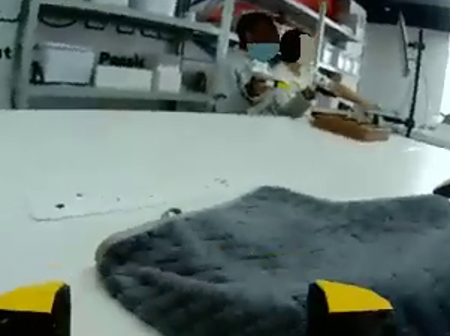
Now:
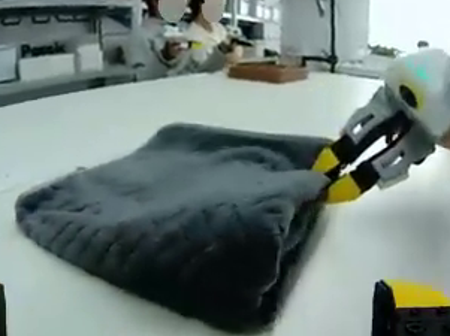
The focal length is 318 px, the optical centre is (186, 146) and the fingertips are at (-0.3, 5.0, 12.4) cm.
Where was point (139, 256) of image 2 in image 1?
out of view
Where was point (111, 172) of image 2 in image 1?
[219, 224]
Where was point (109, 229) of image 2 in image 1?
[244, 308]
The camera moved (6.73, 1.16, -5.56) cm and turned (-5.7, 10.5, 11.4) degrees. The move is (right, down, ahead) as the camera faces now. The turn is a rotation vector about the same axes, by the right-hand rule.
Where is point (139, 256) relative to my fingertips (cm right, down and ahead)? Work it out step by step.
Same point in image 1: out of view, so can't triangulate
Estimated depth ≈ 18.9 cm
Right of the camera ≈ -2.9 cm
Down from the camera ≈ 6.8 cm
Offset = (right, down, depth) - fingertips = (-2.9, 6.8, 18.9) - (-0.3, 5.0, 12.4) = (-2.6, 1.8, 6.5) cm
If I closed now, would that point be between the fingertips? no
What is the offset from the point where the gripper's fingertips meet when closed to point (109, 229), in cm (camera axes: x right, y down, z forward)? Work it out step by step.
Same point in image 1: (244, 308)
Lens distortion: too large to triangulate
Estimated depth ≈ 20.8 cm
Right of the camera ≈ -5.2 cm
Down from the camera ≈ 5.6 cm
Offset = (right, down, depth) - fingertips = (-5.2, 5.6, 20.8) - (-0.3, 5.0, 12.4) = (-4.9, 0.6, 8.4) cm
If I closed now, would that point be between the fingertips? no
